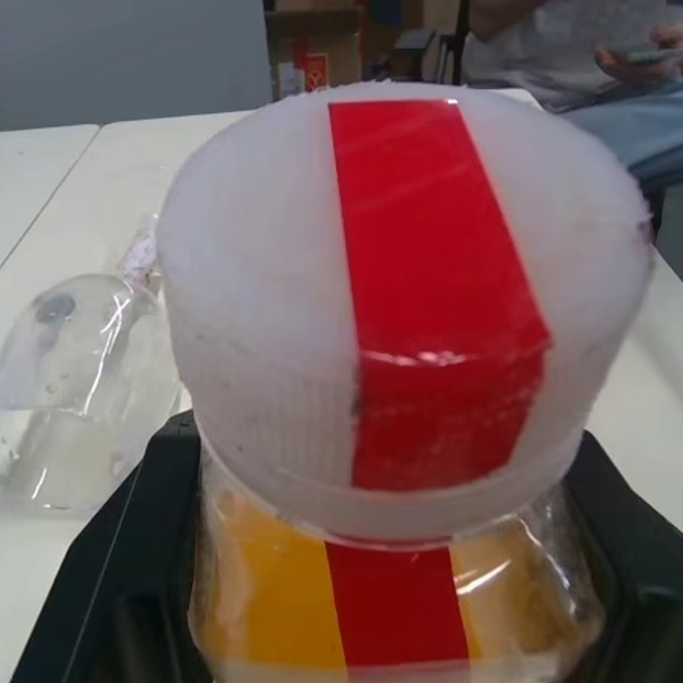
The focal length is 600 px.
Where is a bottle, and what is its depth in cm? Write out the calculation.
Pixel: (371, 435)
Edges: (194, 405), (589, 405)
Span in the image = 589 - 194 = 395 px
Actual span ≈ 4.0 cm
Distance from the camera = focal length * actual span / span in the image = 600 * 4.0 / 395 = 6.1 cm
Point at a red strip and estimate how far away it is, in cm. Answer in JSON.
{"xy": [445, 420], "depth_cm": 5.9}
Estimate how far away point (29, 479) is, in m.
0.247
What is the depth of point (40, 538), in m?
0.228
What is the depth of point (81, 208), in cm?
44.7
